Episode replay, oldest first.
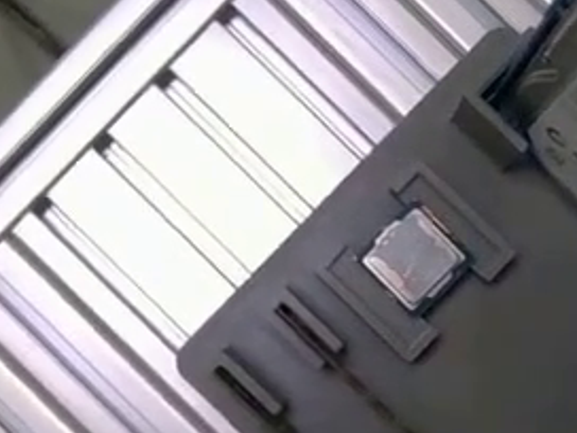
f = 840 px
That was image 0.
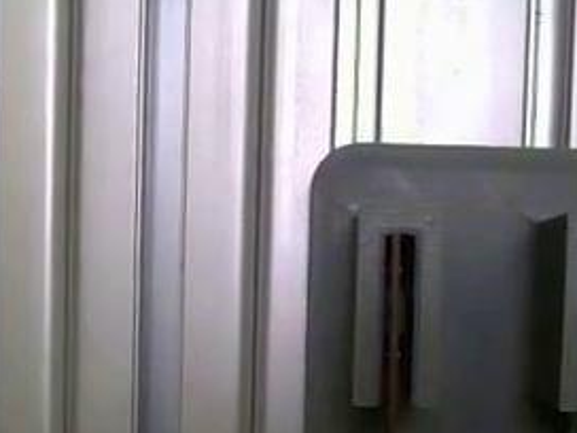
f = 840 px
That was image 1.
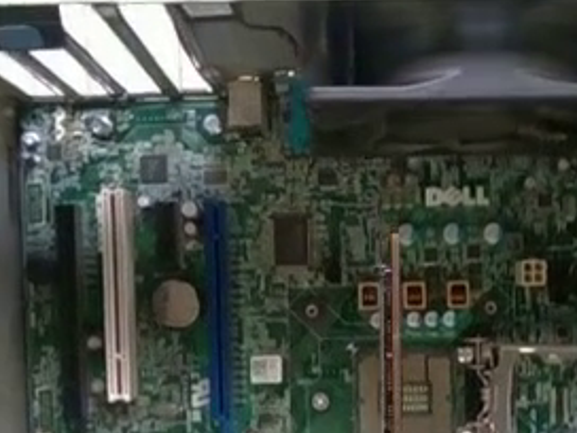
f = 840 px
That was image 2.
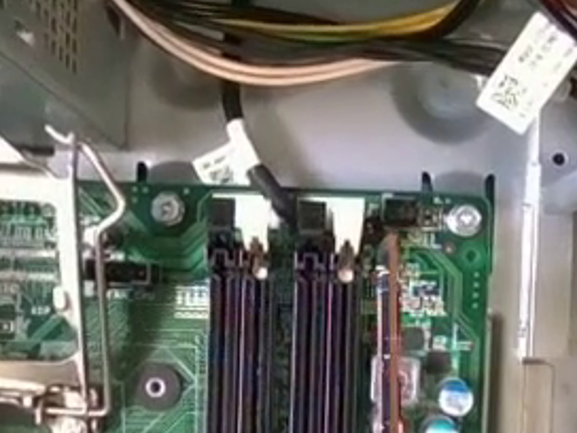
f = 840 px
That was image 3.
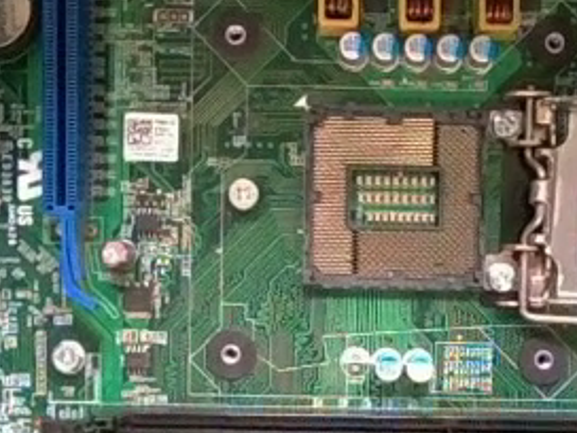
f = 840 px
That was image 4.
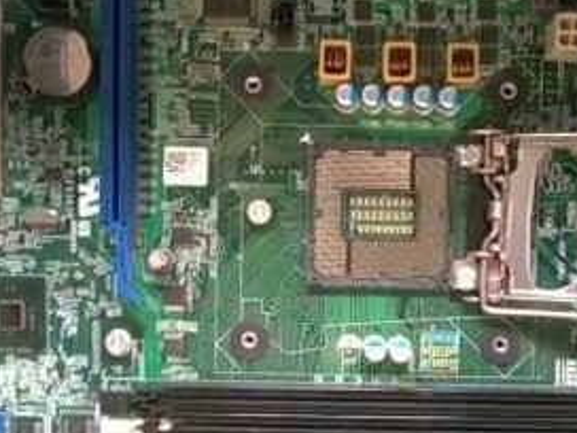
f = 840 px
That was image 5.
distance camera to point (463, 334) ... 24.8 centimetres
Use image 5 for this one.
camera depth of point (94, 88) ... 26.0 centimetres
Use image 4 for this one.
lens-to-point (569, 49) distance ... 20.3 centimetres
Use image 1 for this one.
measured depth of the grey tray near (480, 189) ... 16.6 centimetres
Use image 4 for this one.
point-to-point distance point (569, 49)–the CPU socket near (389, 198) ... 5.5 centimetres
